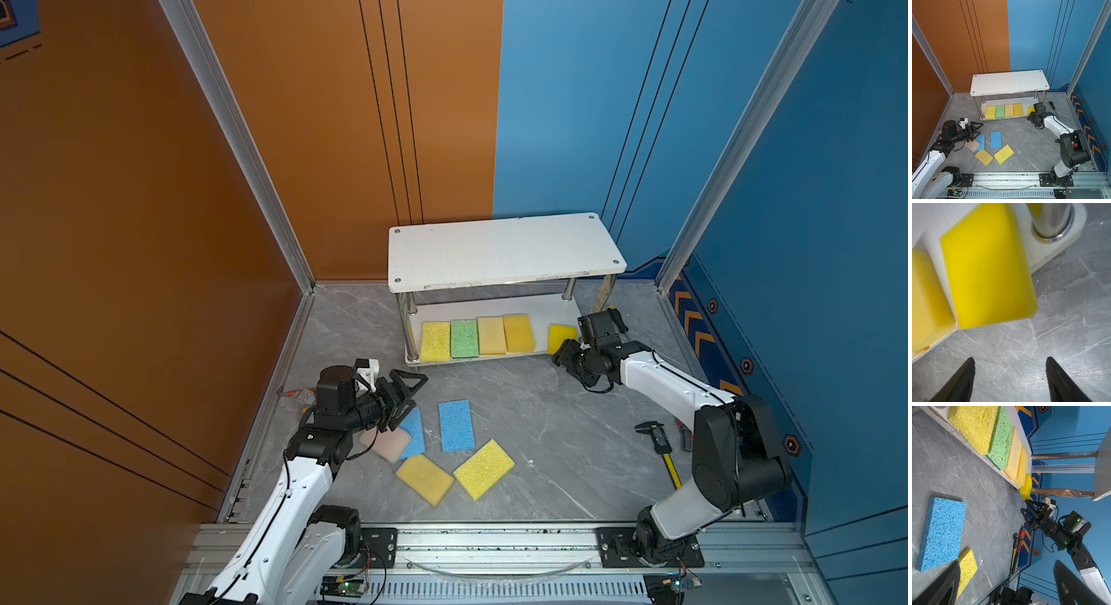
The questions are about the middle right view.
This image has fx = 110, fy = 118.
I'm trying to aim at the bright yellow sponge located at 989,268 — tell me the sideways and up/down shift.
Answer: 0.6 inches to the left and 2.7 inches up
